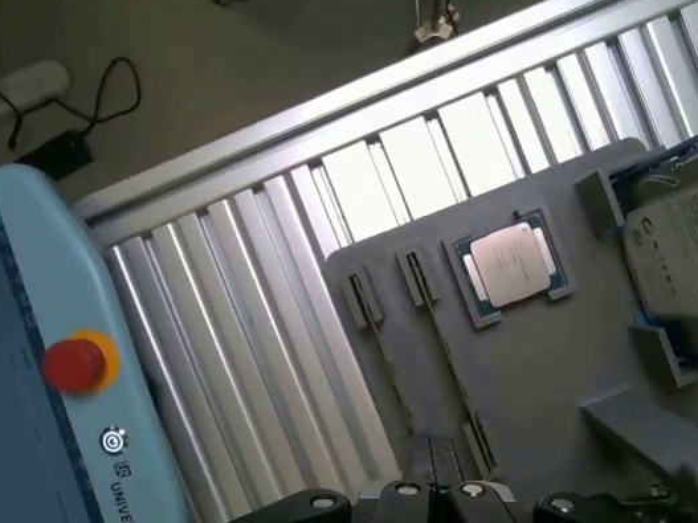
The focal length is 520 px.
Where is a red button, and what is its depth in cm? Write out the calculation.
Pixel: (73, 363)
Endpoints: (73, 339), (73, 391)
Size in the image = 391 - 339 = 52 px
True size ≈ 2.9 cm
Distance = focal length · true size / size in the image = 520 · 2.9 / 52 = 29.0 cm
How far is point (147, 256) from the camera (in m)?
0.348
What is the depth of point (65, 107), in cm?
121.0
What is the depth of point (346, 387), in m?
0.341
